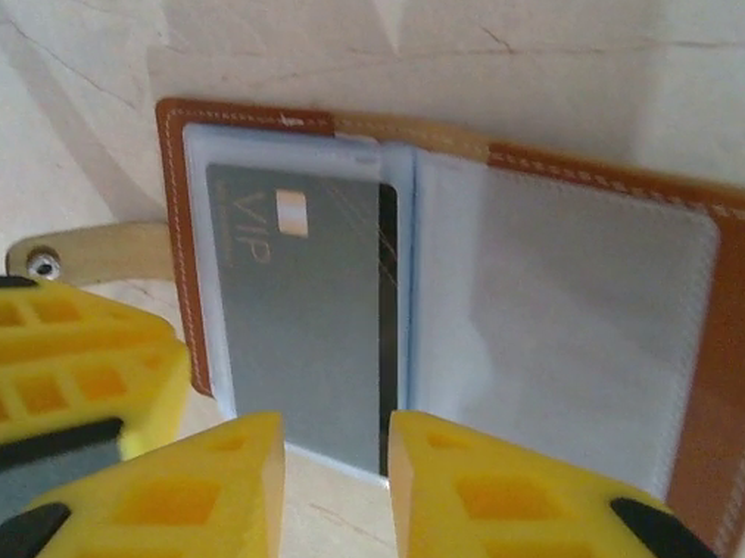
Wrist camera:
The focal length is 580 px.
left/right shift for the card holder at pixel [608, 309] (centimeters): 5.8 right
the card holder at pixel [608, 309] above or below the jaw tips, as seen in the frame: above
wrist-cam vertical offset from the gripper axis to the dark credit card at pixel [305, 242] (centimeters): 0.5 up
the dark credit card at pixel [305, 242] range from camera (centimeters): 14.4
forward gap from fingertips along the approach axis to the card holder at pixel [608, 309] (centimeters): 3.4
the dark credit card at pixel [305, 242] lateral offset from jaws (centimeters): 0.7 left
